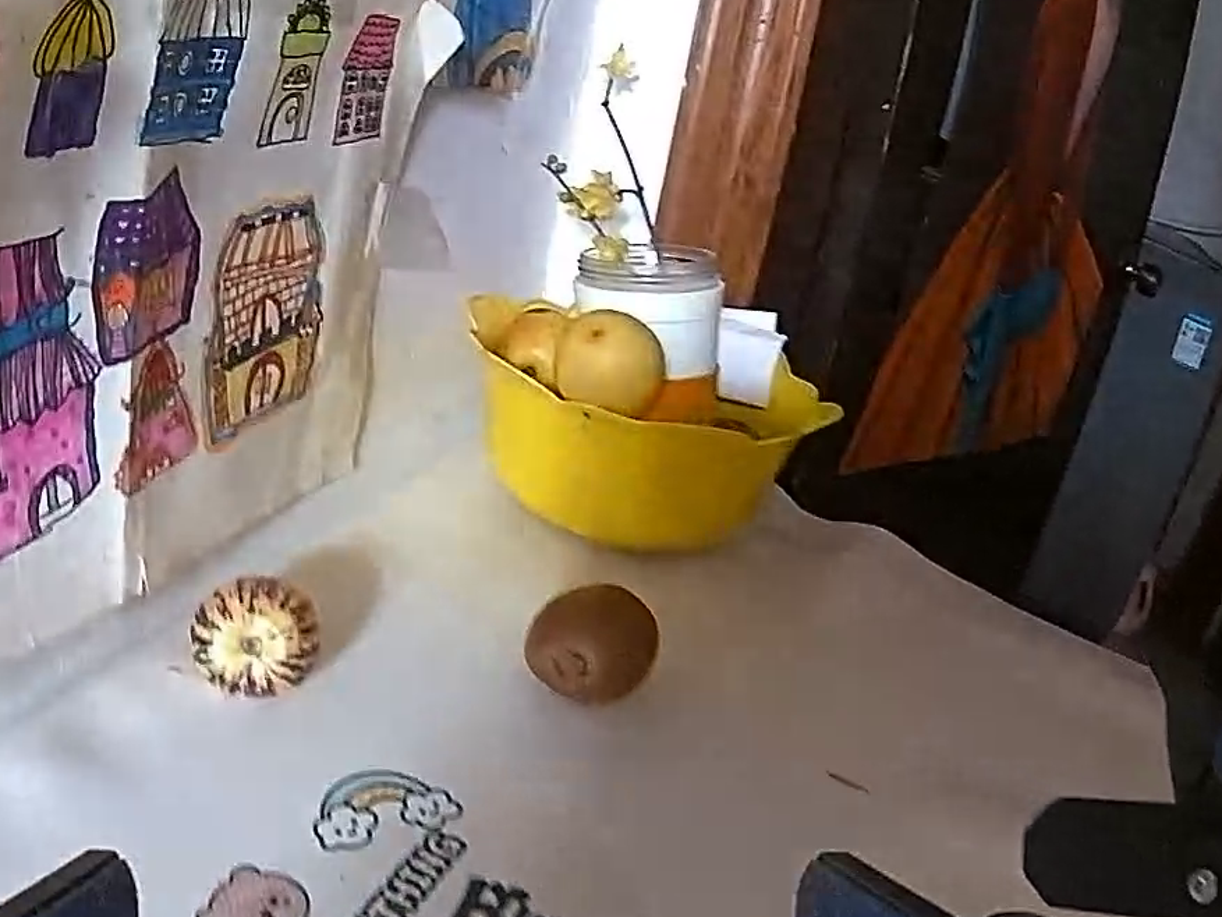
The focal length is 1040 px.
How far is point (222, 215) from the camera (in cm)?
38.2
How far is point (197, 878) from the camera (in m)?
0.338
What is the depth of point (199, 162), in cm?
35.7
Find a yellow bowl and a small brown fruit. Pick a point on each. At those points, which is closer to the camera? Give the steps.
Yellow bowl: at (623, 484), depth: about 53.3 cm
Small brown fruit: at (592, 647), depth: about 43.8 cm
Comparison: 43.8 < 53.3
Answer: small brown fruit
